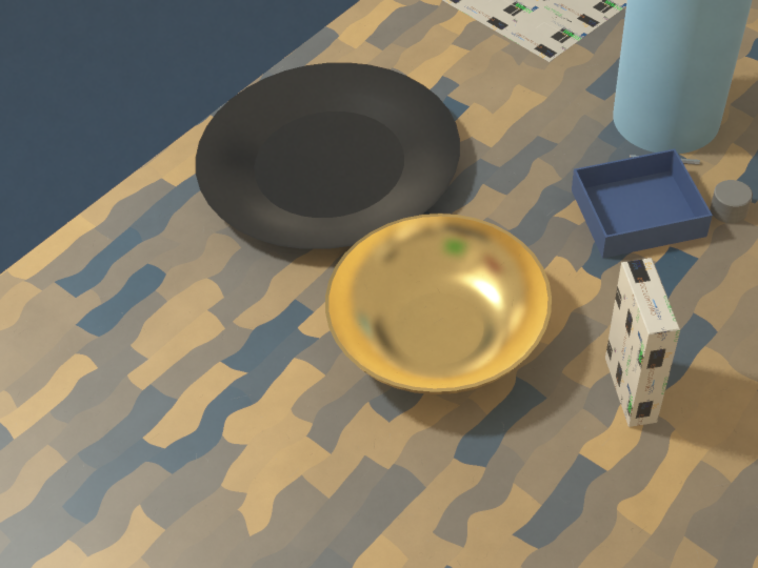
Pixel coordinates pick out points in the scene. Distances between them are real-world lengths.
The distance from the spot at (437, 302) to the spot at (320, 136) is 9 inches.
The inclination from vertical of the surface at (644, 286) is 90°.
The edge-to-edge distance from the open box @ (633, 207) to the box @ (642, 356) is 4 inches.
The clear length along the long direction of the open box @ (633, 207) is 4 inches.
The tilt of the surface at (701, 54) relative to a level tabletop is 89°.
